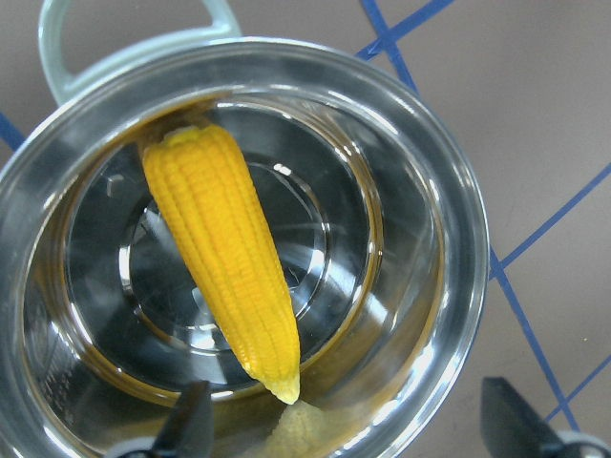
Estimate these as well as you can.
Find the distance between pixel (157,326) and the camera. about 0.297m
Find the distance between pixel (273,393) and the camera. about 0.276m
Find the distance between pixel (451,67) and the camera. about 0.343m
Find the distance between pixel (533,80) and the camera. about 0.375m
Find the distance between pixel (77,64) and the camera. about 0.256m
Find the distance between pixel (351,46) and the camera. about 0.311m
